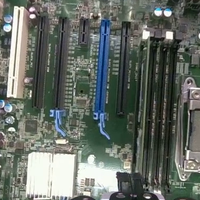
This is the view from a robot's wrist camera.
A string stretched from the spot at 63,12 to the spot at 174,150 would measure 17.7 cm.
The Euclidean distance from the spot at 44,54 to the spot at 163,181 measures 17.2 cm.
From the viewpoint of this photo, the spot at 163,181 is 20.0 cm away.
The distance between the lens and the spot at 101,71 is 20.5 cm.
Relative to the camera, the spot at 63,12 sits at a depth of 21.4 cm.
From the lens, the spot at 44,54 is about 21.2 cm away.
